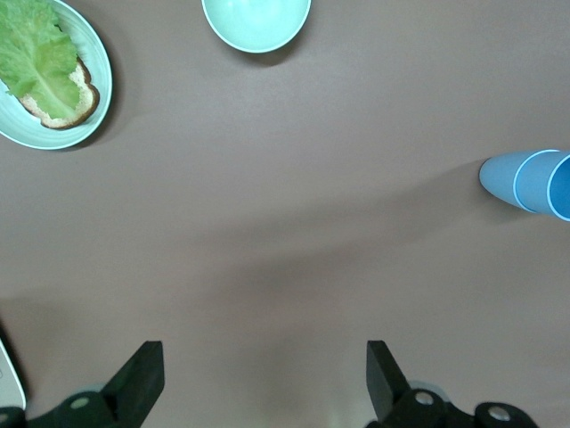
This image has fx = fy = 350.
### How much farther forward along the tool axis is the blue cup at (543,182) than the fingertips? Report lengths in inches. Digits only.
8.7

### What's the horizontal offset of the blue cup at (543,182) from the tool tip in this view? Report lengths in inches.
11.5 to the right

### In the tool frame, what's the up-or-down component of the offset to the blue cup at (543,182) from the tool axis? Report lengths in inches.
3.2 up

